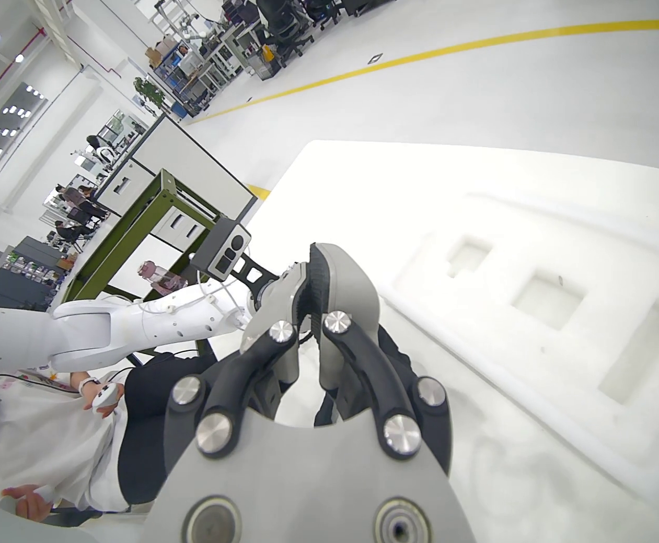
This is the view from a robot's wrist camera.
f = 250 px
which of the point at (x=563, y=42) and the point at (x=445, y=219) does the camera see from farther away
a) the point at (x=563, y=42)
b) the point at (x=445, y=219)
a)
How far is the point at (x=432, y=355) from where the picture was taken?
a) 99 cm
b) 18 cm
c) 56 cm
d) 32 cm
d)
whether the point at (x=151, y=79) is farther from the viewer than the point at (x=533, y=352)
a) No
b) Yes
b)
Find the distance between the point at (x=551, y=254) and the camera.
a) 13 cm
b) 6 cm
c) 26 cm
c)
